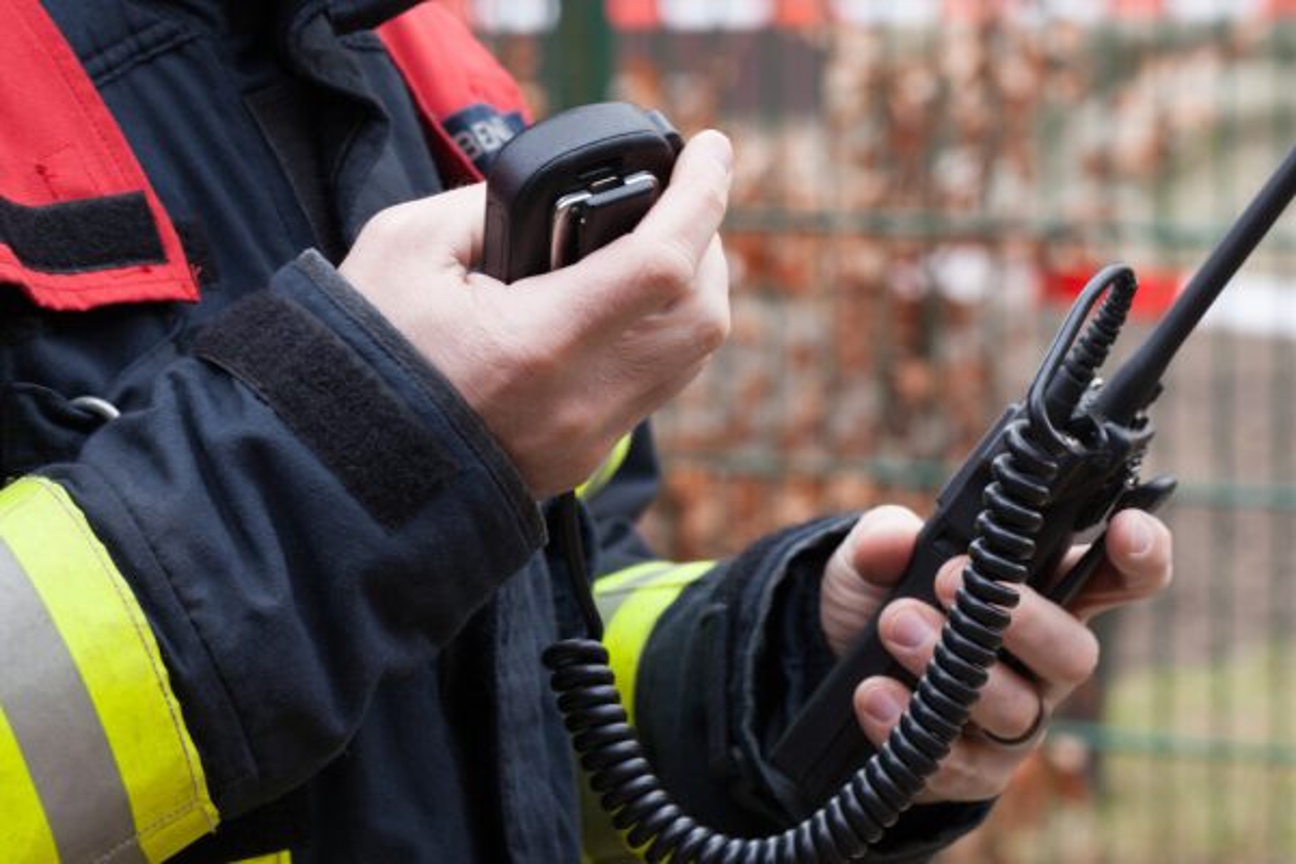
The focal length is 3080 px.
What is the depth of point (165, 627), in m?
0.997
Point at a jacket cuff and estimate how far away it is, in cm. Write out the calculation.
Pixel: (405, 389)
Opposite edges: (290, 264), (543, 543)
Size in the image = sqrt((543 - 290)**2 + (543 - 264)**2) = 377 px
Physical size ~ 12.6 cm
Depth = focal length * physical size / size in the image = 3080 * 12.6 / 377 = 102.9 cm
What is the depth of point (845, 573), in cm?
127.9
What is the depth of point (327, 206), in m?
1.155
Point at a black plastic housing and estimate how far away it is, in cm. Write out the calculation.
Pixel: (564, 173)
Opposite edges: (482, 262), (653, 111)
Size in the image = sqrt((653 - 482)**2 + (262 - 111)**2) = 228 px
Physical size ~ 7.7 cm
Depth = focal length * physical size / size in the image = 3080 * 7.7 / 228 = 104.0 cm
